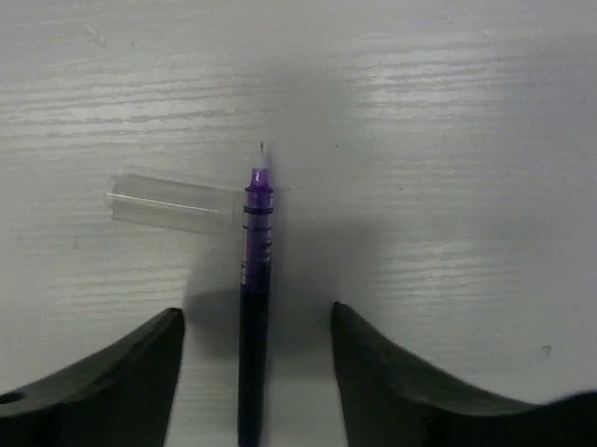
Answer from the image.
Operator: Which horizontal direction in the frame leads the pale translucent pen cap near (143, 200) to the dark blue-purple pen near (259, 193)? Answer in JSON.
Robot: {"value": "right"}
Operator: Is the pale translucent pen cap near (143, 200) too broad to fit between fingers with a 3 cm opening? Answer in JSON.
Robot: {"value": false}
